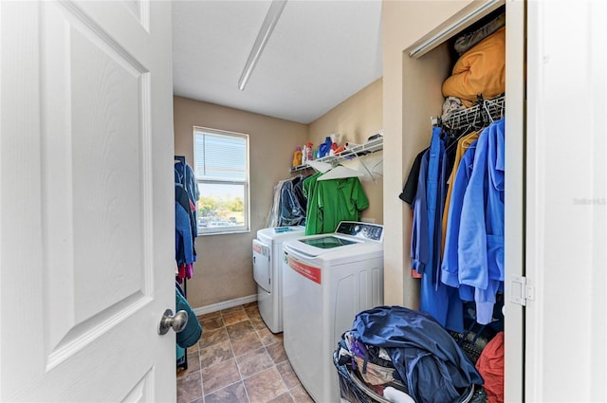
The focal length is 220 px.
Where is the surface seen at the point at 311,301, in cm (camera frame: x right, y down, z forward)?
(5, 66, 144)

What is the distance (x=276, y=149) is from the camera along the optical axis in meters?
3.17

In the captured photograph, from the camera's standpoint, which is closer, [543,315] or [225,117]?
[543,315]

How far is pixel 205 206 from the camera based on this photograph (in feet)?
9.12

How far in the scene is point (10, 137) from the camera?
0.31 meters

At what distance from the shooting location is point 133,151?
0.54 meters

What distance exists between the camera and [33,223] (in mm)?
334

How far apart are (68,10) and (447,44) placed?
1835mm

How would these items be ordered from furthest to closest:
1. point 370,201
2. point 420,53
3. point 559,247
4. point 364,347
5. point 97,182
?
point 370,201 → point 420,53 → point 364,347 → point 559,247 → point 97,182

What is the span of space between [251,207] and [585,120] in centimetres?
285

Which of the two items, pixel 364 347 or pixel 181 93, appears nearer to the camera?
pixel 364 347

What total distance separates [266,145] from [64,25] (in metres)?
2.75

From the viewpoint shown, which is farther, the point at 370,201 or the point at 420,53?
the point at 370,201

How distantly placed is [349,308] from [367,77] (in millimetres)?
2103

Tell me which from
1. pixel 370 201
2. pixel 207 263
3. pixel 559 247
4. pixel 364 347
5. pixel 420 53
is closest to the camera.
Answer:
pixel 559 247

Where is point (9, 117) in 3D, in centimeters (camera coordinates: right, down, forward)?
(-42, -12, 31)

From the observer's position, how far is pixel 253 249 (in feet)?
8.88

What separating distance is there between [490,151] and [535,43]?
0.42 metres

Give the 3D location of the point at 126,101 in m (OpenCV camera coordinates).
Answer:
(-0.43, -0.24, 0.52)

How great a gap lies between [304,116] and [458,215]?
249cm

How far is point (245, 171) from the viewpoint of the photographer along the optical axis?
3.00 meters

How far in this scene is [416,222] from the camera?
1202 mm

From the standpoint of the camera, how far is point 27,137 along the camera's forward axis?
33 cm
